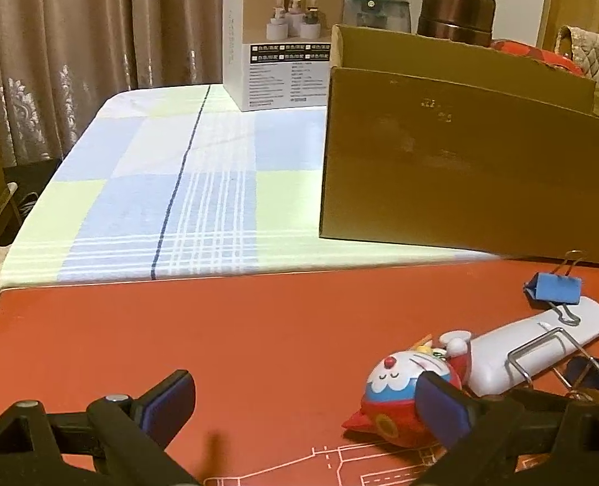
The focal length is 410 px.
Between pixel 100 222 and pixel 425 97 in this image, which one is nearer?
pixel 425 97

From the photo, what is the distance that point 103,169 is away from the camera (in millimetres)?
396

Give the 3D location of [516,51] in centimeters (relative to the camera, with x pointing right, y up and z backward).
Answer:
(35.1, 32.4, -56.1)

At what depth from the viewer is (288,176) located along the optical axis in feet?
1.279

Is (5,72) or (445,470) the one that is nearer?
(445,470)

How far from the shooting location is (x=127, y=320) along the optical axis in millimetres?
244

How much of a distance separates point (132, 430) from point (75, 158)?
42.5cm

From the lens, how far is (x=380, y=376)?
6.80 inches

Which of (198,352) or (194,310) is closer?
(198,352)

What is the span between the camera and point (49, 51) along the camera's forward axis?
1.176 meters

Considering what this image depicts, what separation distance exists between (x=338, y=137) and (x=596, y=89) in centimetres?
38.5

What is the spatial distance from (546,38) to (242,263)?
74.8cm

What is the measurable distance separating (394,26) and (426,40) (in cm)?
13.8

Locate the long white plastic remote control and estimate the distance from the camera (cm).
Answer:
(589, 321), 23.7 cm

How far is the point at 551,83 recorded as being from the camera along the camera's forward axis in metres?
0.404

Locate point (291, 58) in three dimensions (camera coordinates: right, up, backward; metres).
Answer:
(-0.012, 0.241, -0.503)

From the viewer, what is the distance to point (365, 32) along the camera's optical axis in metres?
0.402

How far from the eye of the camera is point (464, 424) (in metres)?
0.094
